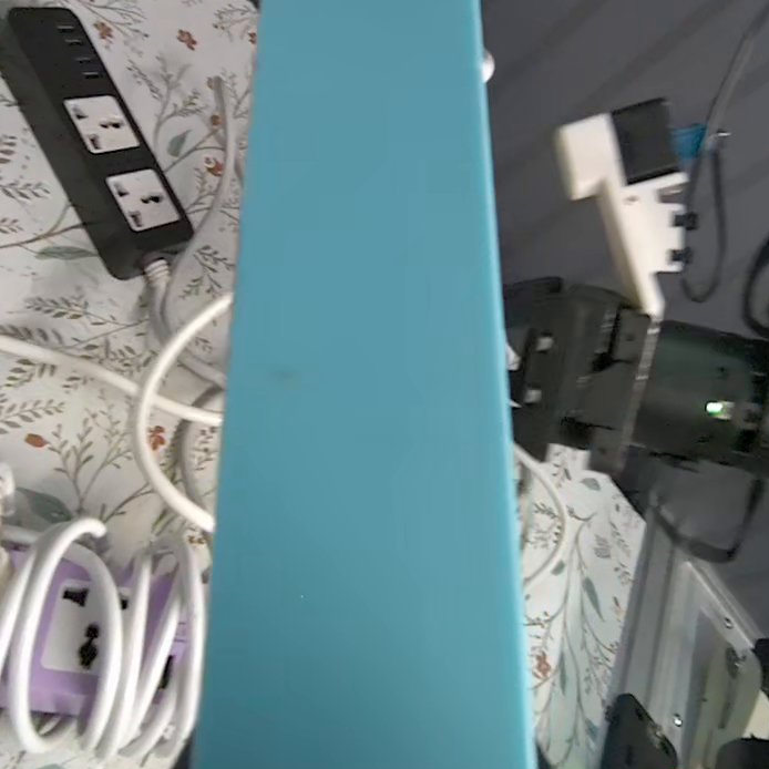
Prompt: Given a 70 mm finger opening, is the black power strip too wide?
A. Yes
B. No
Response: B

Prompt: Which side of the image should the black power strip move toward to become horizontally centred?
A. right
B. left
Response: A

